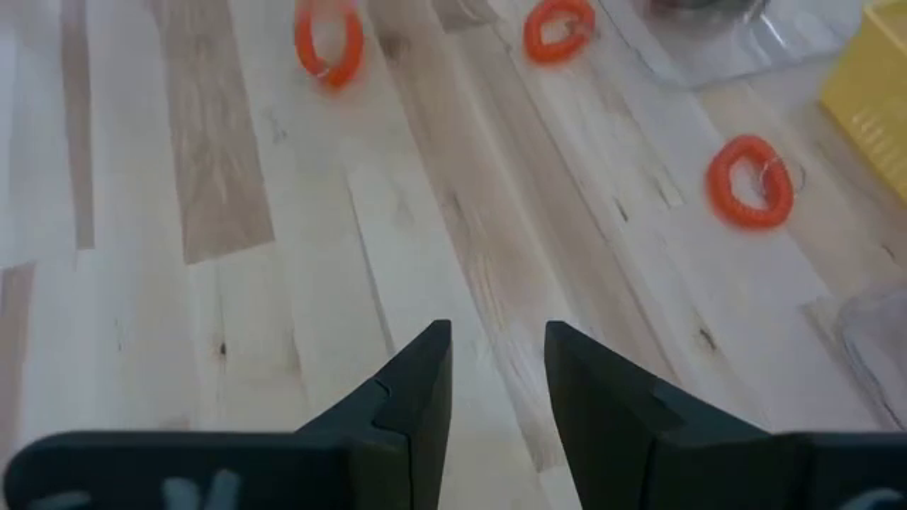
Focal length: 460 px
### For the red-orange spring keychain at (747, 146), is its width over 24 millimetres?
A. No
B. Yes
B

